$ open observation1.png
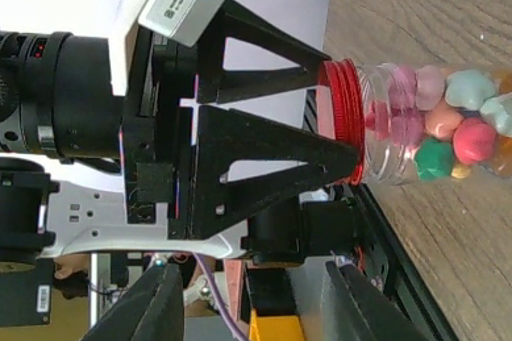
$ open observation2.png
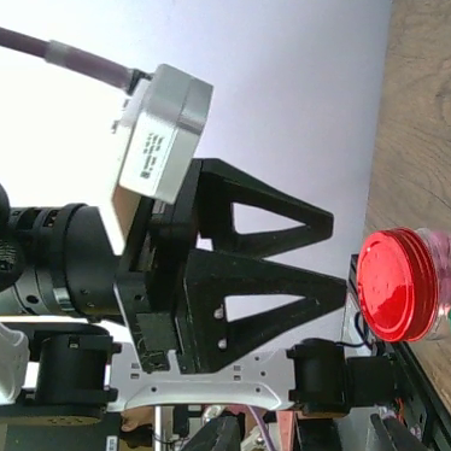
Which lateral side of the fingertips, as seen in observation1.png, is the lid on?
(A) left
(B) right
B
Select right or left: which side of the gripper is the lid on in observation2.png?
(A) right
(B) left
A
